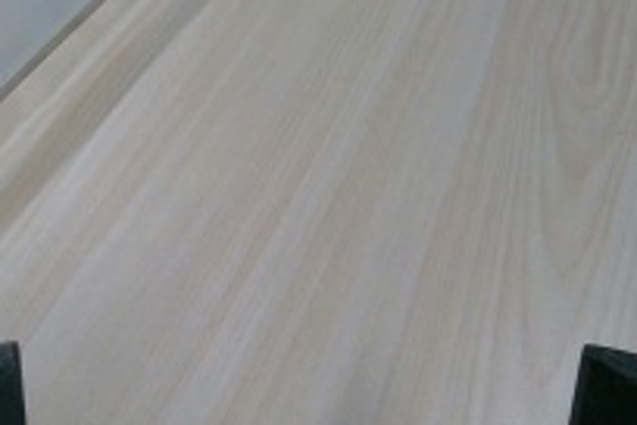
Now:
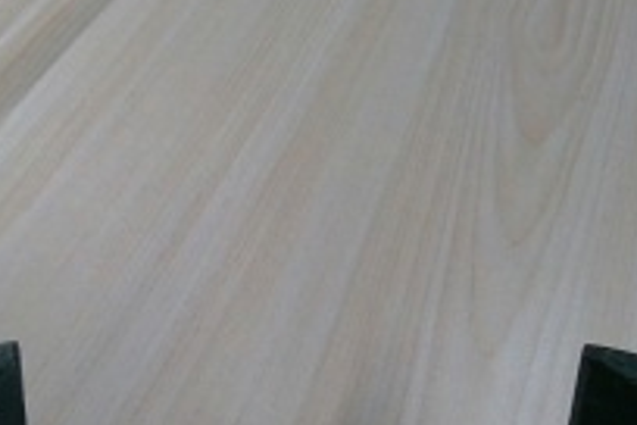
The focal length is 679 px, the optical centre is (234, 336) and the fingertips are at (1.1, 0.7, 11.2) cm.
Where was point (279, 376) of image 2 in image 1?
[346, 402]
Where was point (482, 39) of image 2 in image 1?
[522, 76]
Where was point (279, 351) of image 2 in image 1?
[345, 378]
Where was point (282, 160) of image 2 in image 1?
[339, 195]
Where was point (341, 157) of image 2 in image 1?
[395, 192]
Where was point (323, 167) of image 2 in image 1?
[378, 202]
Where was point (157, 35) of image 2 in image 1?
[215, 75]
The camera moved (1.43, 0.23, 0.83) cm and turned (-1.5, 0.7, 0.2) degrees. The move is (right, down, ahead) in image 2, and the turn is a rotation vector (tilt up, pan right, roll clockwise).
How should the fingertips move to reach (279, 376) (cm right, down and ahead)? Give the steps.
Match in image 1: (346, 402)
Lens distortion: small
With the camera's turn undone = (346, 402) rotated by (1.5, -0.7, -0.2) degrees = (337, 384)
Shift in x = 337 - 279 = 58 px
Pixels from centre = 337 - 234 = 103 px
Depth = (focal length × move right - pixels from centre × move ahead) / shift = (679 × 1.43 - 103 × 0.83) / 58 = (970.97 - 85.49) / 58 = 885.48 / 58 = 15.3 cm
Right of the camera = (x - centre x) × depth / focal length = (279 - 234) × 15.3 / 679 = 1.0 cm
Down from the camera = (y - centre y) × depth / focal length = (376 - 336) × 15.3 / 679 = 0.9 cm
Offset = (right, down, depth) - fingertips = (1.0, 0.9, 15.3) - (1.1, 0.7, 11.2) = (-0.1, 0.2, 4.1) cm
Is that point where the fingertips would close? no
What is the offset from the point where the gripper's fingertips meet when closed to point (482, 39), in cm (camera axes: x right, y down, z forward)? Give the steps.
Match in image 1: (522, 76)
Lens distortion: small
With the camera's turn undone = (522, 76) rotated by (1.5, -0.7, -0.2) degrees = (514, 56)
Shift in x = 514 - 482 = 32 px
Pixels from centre = 514 - 234 = 280 px
Depth = (focal length × move right - pixels from centre × move ahead) / shift = (679 × 1.43 - 280 × 0.83) / 32 = (970.97 - 232.4) / 32 = 738.57 / 32 = 23.1 cm
Right of the camera = (x - centre x) × depth / focal length = (482 - 234) × 23.1 / 679 = 8.4 cm
Down from the camera = (y - centre y) × depth / focal length = (39 - 336) × 23.1 / 679 = -10.1 cm
Offset = (right, down, depth) - fingertips = (8.4, -10.1, 23.1) - (1.1, 0.7, 11.2) = (7.3, -10.8, 11.9) cm
Is that point where the fingertips would close? no
